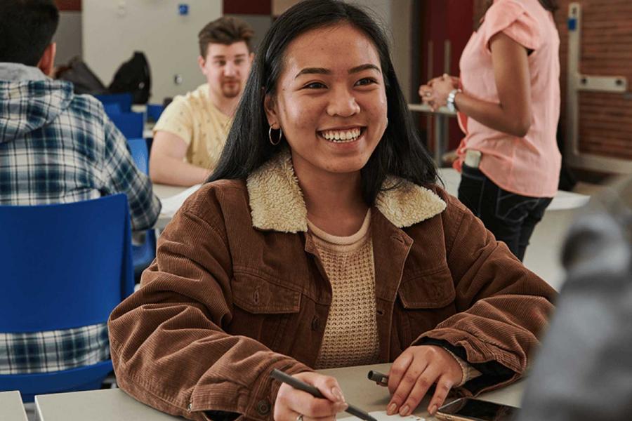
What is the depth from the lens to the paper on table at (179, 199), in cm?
321.5
